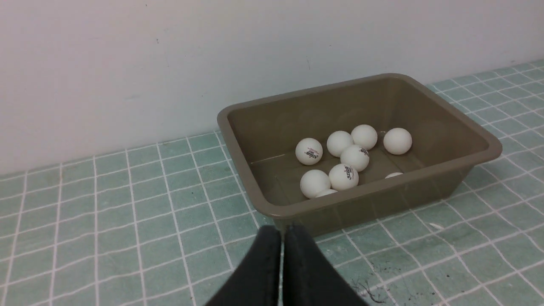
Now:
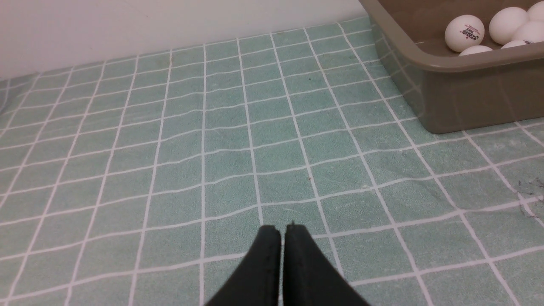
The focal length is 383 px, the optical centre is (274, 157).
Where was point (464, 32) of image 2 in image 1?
[307, 153]
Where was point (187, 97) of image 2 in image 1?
[79, 218]
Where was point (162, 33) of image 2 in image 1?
[51, 149]
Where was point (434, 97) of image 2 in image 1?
[279, 225]
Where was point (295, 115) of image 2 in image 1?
[179, 233]
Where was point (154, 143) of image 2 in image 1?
[49, 273]
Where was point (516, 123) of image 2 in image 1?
[342, 230]
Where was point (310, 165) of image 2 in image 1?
[192, 284]
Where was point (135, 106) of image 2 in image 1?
[27, 232]
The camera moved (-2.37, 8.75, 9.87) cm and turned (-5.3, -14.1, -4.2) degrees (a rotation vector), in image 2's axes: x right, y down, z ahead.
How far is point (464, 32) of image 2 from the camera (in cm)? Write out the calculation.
Match in image 1: (307, 153)
Lens distortion: small
Without the rotation = (307, 153) rotated by (5.3, 14.1, 4.2) degrees = (408, 122)
Disparity in y = 122 - 32 = 90 px
Pixels from centre = 122 - 157 = -35 px
Depth = (focal length * move down - pixels from centre * move ahead) / disparity = (383 * 8.75 - (-35) * 9.87) / 90 = (3351.25 - (-345.45)) / 90 = 3696.7 / 90 = 41.1 cm
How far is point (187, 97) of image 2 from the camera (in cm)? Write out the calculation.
Match in image 1: (79, 218)
Lens distortion: small
Without the rotation = (79, 218) rotated by (5.3, 14.1, 4.2) degrees = (185, 169)
Disparity in y = 169 - 97 = 72 px
Pixels from centre = 169 - 157 = 12 px
Depth = (focal length * move down - pixels from centre * move ahead) / disparity = (383 * 8.75 - 12 * 9.87) / 72 = (3351.25 - 118.44) / 72 = 3232.81 / 72 = 44.9 cm
